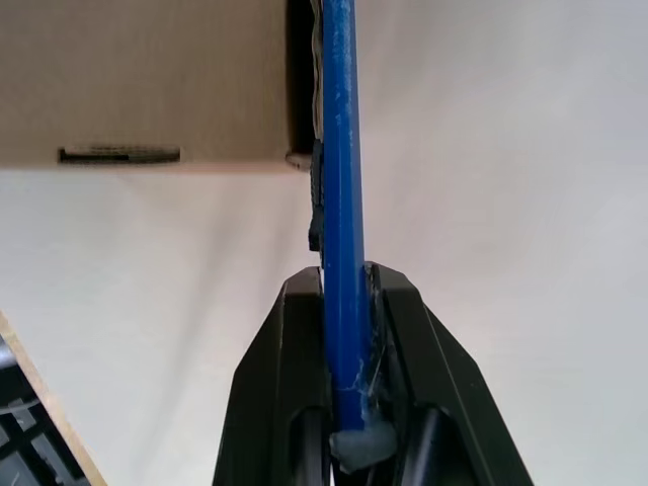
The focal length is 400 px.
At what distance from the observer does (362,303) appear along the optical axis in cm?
6.9

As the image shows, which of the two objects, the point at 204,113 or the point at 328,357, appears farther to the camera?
the point at 204,113

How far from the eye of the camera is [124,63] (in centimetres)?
9.8

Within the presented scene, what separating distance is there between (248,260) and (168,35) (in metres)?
0.103

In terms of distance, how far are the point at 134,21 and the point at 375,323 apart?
0.298 feet

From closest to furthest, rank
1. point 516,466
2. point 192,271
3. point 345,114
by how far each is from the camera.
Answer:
point 516,466 → point 345,114 → point 192,271

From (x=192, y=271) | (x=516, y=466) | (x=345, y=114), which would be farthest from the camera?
(x=192, y=271)

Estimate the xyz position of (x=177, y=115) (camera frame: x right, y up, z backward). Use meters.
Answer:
(-0.034, 0.031, -0.098)

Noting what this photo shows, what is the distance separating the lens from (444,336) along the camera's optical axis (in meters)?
0.069

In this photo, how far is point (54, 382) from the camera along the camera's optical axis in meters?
0.198

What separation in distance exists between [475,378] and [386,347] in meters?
0.015

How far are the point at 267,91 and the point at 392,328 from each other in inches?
2.42

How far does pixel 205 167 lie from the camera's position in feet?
0.335

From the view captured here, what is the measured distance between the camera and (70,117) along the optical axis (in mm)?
102

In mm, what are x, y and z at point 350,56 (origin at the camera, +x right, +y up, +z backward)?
(7, 37, -80)

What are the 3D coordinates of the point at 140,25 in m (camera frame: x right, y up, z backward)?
(-0.043, 0.052, -0.096)

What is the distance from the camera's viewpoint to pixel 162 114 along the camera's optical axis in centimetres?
9.9

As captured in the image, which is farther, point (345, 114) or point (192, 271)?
point (192, 271)

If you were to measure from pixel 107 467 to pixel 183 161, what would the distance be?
0.629ft

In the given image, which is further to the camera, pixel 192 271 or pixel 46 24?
pixel 192 271

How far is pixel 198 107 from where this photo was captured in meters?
0.097

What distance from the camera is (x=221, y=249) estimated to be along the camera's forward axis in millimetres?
180

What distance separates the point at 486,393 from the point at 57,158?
11.3cm
